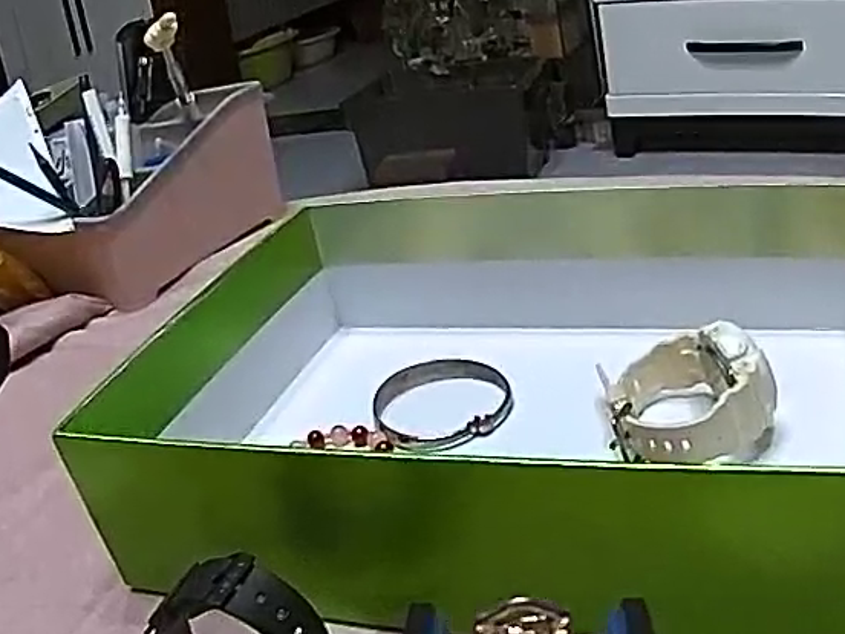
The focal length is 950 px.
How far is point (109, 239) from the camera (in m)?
0.550
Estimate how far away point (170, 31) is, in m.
0.531
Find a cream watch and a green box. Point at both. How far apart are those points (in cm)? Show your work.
Cream watch: at (712, 360), depth ≈ 35.6 cm
Green box: at (772, 561), depth ≈ 24.3 cm
Difference in the image plane ≈ 5.7 cm
Depth difference = 35.6 − 24.3 = 11.3 cm
Distance = √(difference in the image plane² + depth difference²) = √(5.7² + 11.3²) = 12.7 cm
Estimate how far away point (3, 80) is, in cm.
287.4
